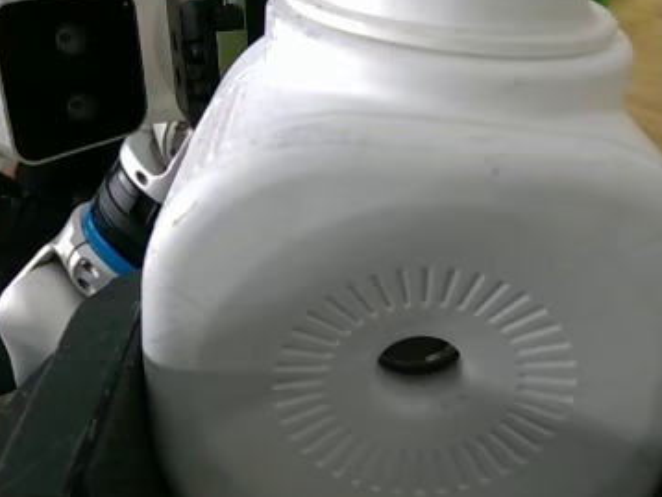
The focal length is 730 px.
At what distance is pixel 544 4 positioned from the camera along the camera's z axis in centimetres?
6.4

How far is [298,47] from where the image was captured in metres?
0.069

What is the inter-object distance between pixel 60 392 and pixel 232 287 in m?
0.020

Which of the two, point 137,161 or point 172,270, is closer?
point 172,270

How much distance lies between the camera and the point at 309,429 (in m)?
0.076

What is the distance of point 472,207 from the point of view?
0.063 meters

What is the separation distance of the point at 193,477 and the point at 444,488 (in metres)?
0.027

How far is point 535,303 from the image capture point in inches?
2.66

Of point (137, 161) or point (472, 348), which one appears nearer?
point (472, 348)

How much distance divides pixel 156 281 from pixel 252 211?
13 mm

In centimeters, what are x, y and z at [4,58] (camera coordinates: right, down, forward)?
(-7.9, -4.6, 17.2)

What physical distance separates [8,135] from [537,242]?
0.156 m

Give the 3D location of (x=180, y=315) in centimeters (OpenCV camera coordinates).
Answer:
(-1.4, 0.6, 6.8)

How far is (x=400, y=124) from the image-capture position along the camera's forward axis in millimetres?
63

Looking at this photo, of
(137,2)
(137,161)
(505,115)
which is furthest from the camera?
(137,161)

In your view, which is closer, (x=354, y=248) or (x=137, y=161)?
(x=354, y=248)

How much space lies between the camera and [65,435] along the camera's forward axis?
64mm

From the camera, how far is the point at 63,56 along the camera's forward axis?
0.598ft

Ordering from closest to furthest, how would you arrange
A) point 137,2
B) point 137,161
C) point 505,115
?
point 505,115 → point 137,2 → point 137,161

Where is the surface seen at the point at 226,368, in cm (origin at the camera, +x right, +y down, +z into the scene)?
(-1.0, 1.2, 7.1)

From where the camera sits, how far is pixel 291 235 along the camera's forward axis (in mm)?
64

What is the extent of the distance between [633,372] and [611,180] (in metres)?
0.021
